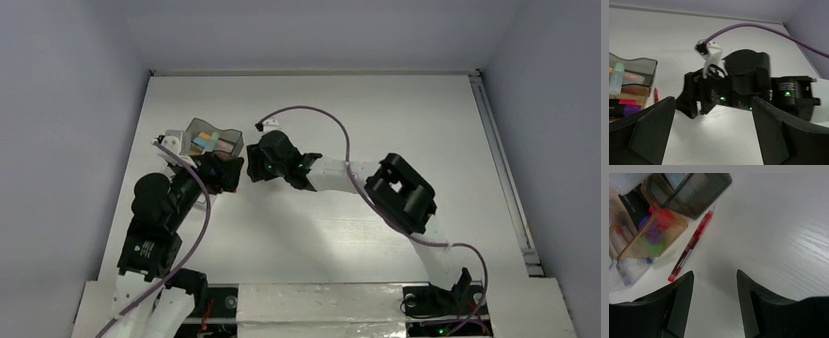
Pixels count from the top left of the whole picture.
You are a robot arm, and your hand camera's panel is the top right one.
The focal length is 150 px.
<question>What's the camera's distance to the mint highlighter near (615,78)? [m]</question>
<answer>0.330</answer>
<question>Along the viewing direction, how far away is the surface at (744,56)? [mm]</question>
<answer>246</answer>
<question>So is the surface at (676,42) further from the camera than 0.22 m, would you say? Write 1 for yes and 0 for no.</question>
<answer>1</answer>
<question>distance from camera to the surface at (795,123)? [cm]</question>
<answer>7.8</answer>
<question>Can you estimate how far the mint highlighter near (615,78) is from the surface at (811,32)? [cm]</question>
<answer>93.1</answer>
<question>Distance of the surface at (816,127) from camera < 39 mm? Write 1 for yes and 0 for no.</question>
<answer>0</answer>
